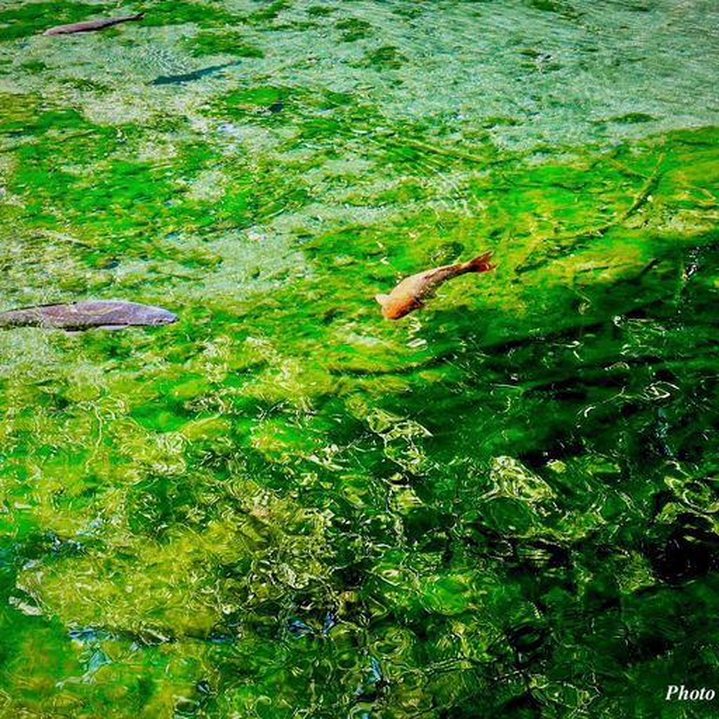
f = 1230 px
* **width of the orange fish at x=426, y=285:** 0.09m
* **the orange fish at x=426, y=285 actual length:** 0.43m
